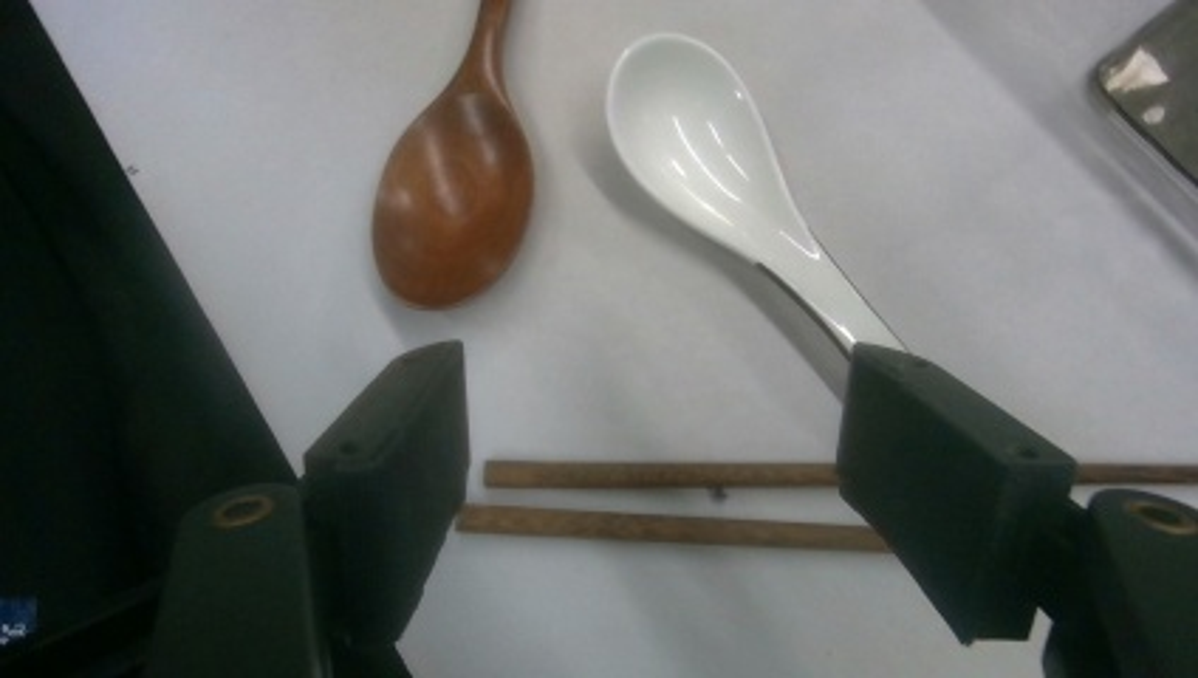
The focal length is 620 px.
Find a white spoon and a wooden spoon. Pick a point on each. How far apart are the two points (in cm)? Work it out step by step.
White spoon: pixel (685, 120), depth ≈ 17.0 cm
Wooden spoon: pixel (456, 187), depth ≈ 15.7 cm
Offset across the image ≈ 6.4 cm
Depth offset = 17.0 − 15.7 = 1.3 cm
Straight-line distance = √(offset across the image² + depth offset²) = √(6.4² + 1.3²) = 6.5 cm
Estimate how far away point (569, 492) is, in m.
0.159
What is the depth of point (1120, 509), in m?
0.062
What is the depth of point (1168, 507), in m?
0.063
